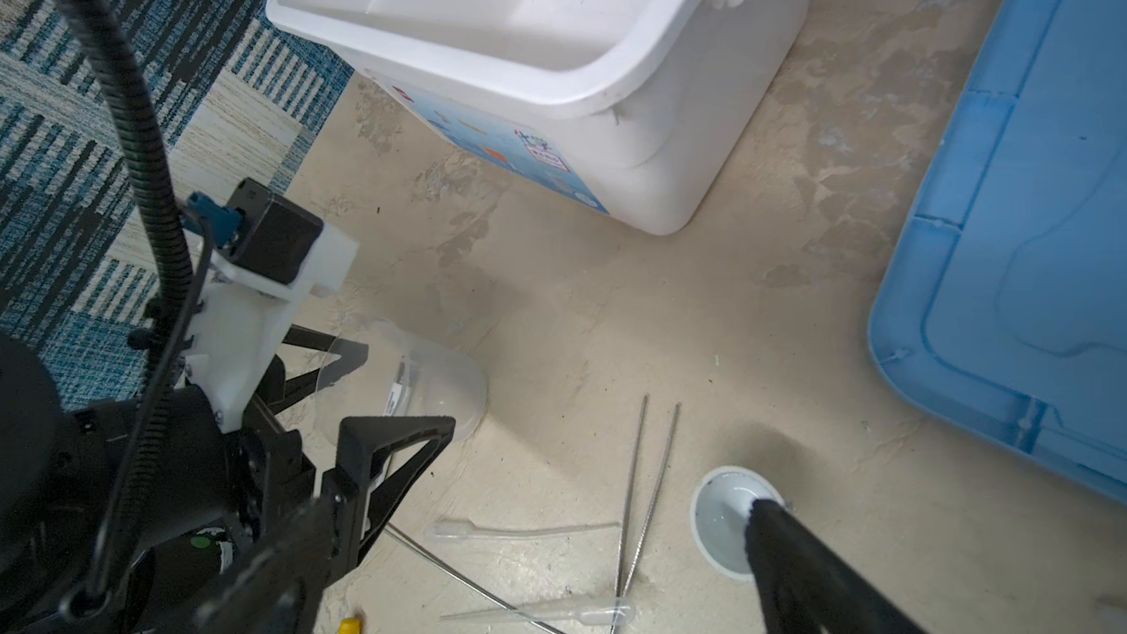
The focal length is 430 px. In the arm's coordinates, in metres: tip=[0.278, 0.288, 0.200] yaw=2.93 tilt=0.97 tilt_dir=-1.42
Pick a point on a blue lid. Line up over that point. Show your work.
Blue lid: at (1013, 316)
Where the gripper would land: (682, 504)
Gap right in the image ≈ 0.164 m
Gap up in the image ≈ 0.077 m
Image right, in the arm's axes = (cos(yaw), sin(yaw)) = (cos(2.93), sin(2.93)) = (-0.978, 0.210)
Image up, in the arm's axes = (-sin(yaw), cos(yaw)) = (-0.210, -0.978)
Move = gap right * image right + gap up * image up = 0.164 * (-0.978, 0.210) + 0.077 * (-0.210, -0.978) = (-0.177, -0.041) m
New position = tip + move = (0.278, 0.288) + (-0.177, -0.041) = (0.101, 0.247) m
Length of the move = sqrt((-0.177)^2 + (-0.041)^2) = 0.182 m
Lined up already (within 0.02 m)? 0.182 >= 0.02, so no
